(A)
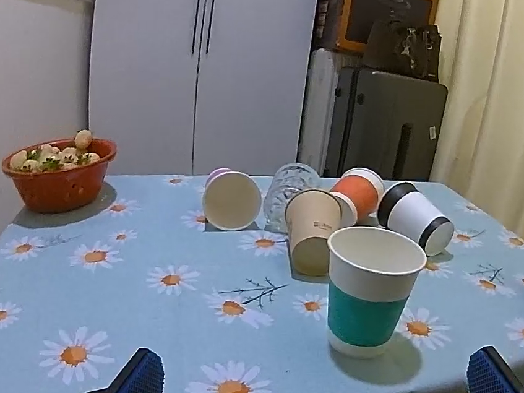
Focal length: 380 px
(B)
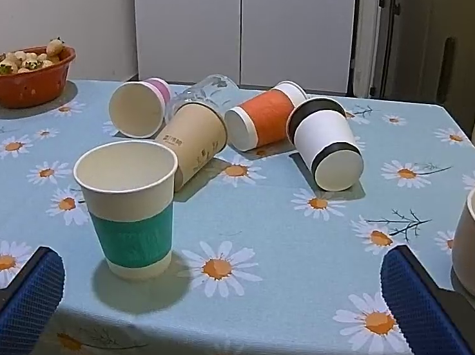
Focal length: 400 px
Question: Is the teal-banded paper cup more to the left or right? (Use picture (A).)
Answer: right

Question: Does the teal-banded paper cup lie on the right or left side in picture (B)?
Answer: left

